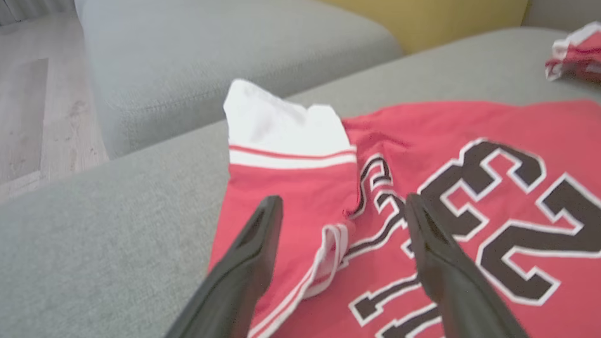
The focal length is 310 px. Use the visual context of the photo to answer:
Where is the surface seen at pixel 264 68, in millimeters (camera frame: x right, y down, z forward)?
(-57, -162, 519)

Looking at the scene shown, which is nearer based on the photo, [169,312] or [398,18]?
[169,312]

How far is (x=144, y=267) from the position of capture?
7.25 inches

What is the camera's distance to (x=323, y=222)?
165 millimetres

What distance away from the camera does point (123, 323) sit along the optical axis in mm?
160

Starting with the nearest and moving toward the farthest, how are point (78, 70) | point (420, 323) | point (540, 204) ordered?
point (420, 323) → point (540, 204) → point (78, 70)

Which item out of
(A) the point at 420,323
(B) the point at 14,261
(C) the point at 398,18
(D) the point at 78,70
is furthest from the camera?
(D) the point at 78,70

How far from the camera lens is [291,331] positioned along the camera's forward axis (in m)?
0.136

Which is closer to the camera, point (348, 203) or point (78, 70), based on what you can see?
point (348, 203)

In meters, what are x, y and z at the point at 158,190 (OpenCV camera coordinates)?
(-0.103, 0.016, 0.242)

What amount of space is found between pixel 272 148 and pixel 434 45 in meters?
0.567

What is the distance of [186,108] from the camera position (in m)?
0.480

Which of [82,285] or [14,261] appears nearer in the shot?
[82,285]

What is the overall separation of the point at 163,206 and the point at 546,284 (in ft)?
0.773

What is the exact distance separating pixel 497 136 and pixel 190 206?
0.701 ft

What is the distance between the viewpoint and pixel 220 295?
0.072 m

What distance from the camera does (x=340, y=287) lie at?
5.79 inches

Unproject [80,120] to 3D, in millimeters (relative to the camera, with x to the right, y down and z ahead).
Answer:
(-767, -170, 1184)

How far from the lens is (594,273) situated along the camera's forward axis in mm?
128

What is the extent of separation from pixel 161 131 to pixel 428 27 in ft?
1.779

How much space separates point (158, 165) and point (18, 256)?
0.350 ft

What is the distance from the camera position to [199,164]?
26.1 centimetres

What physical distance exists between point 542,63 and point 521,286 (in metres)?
0.336
